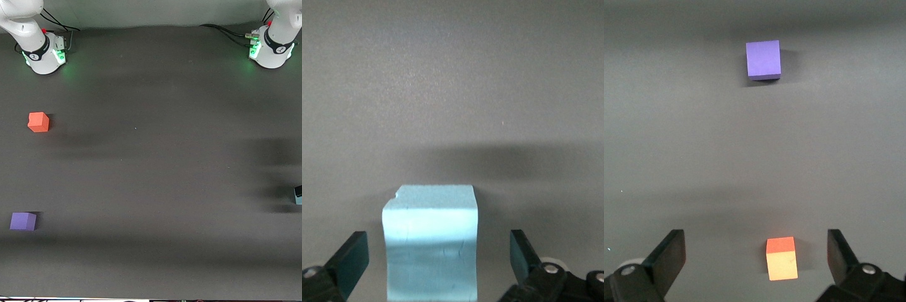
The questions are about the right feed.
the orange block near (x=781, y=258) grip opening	6 centimetres
